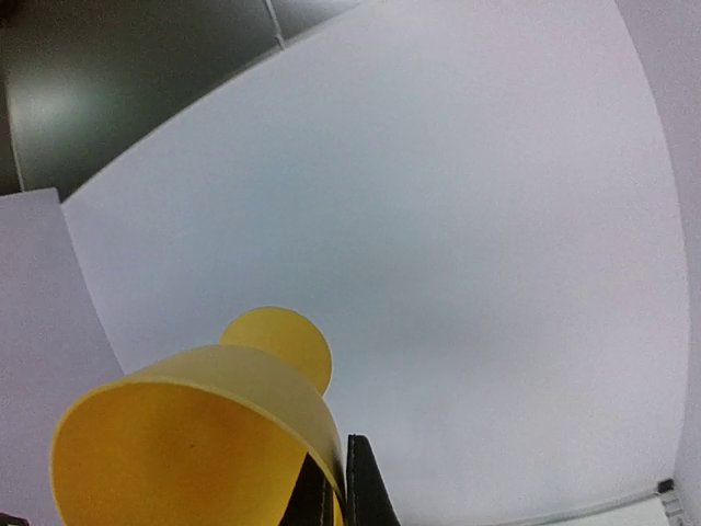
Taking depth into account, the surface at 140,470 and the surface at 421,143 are 468 mm apart.
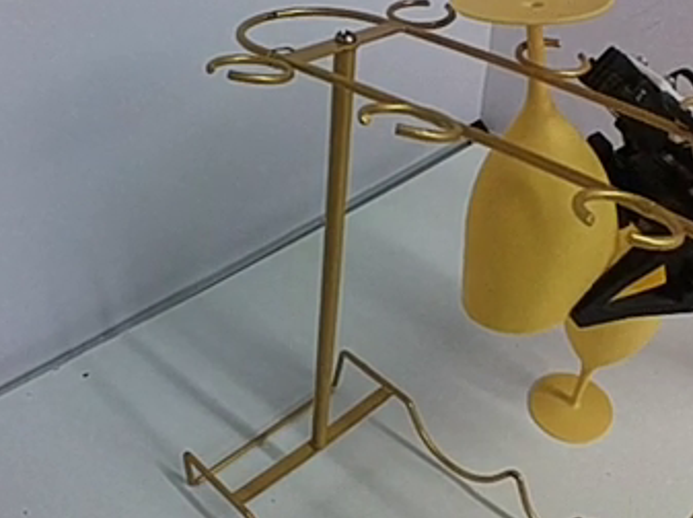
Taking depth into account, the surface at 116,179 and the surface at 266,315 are 186 mm apart.
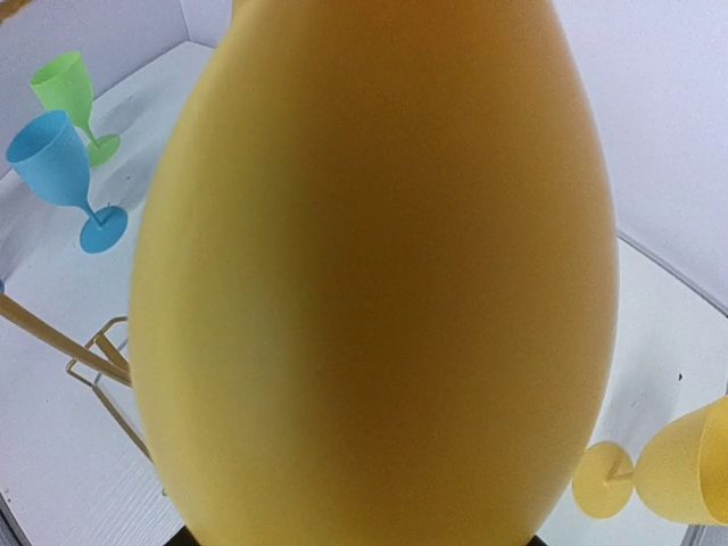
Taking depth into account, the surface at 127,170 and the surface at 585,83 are 599 mm apart.
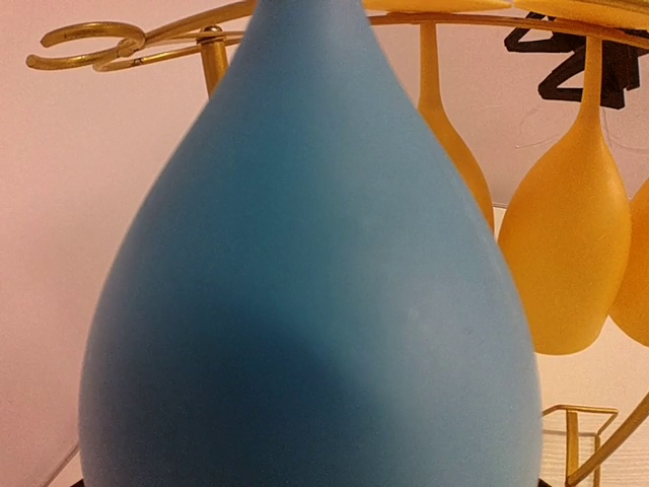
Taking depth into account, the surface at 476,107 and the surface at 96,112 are 616 mm apart.
